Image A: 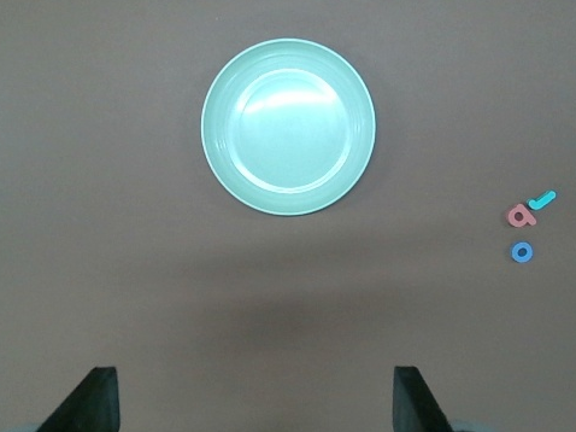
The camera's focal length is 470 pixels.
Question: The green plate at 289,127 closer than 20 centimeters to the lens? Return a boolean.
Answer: false

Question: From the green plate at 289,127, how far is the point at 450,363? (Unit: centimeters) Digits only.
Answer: 35.5

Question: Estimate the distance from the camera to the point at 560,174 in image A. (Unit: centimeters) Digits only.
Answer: 55.0

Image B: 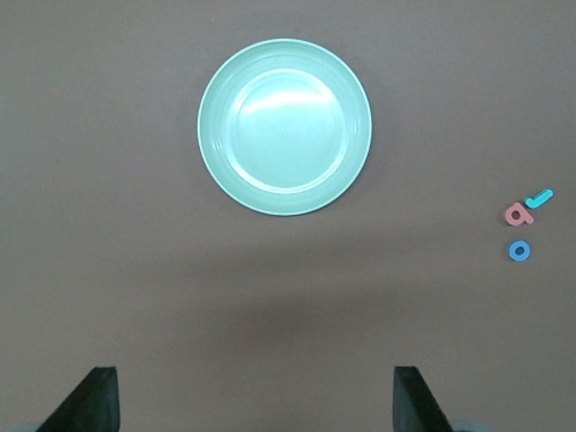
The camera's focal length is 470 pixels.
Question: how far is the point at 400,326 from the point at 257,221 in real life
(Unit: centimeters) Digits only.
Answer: 22.0

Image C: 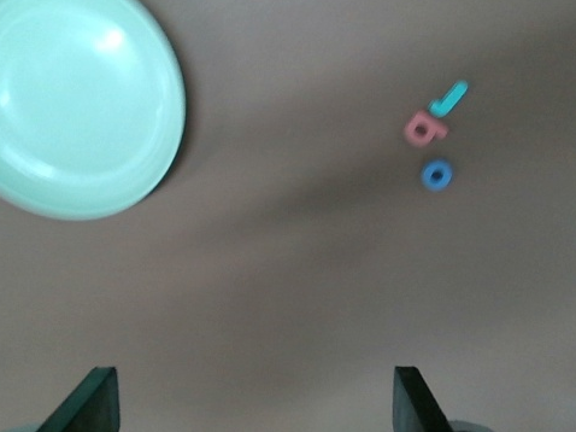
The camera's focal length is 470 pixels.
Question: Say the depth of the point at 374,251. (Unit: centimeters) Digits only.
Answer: 44.1

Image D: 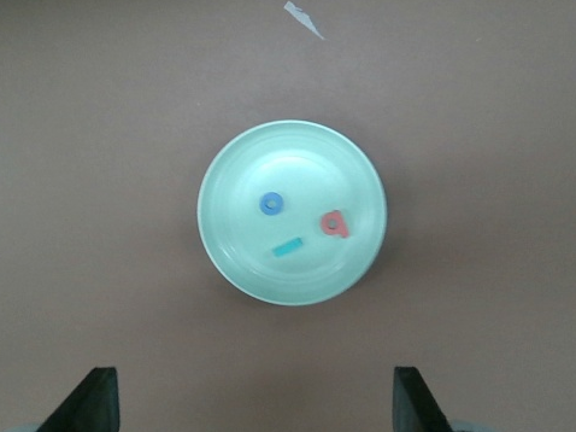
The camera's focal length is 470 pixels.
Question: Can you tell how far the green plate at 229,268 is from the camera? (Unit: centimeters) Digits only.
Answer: 51.1

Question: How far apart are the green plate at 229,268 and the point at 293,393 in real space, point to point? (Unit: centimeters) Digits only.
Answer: 17.2

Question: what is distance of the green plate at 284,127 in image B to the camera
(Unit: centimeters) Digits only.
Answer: 54.4

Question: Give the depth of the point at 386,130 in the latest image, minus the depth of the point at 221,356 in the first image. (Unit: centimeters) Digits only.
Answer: -9.8

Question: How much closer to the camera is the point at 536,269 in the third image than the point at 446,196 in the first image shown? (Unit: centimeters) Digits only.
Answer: 10.7

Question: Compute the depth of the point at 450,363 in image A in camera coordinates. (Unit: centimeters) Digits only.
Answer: 58.9

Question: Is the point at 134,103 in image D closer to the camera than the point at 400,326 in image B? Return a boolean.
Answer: true

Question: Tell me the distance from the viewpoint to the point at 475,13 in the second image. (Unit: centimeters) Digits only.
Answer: 52.3

